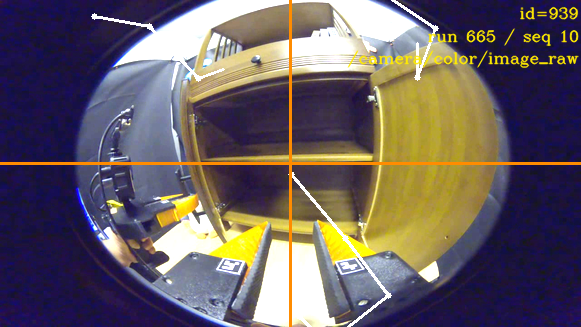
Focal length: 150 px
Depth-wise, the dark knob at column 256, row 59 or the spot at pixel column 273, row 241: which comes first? the dark knob at column 256, row 59
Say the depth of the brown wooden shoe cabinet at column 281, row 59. approximately 26.5cm
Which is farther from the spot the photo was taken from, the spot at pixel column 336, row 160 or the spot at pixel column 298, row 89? the spot at pixel column 298, row 89
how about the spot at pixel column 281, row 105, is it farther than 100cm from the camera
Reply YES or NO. NO
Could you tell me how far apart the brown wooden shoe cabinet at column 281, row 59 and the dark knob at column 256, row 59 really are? approximately 6.3cm
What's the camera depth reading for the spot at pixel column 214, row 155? approximately 48.8cm
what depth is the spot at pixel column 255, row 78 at approximately 29.3cm
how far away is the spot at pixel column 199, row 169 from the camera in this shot approximately 41.9cm
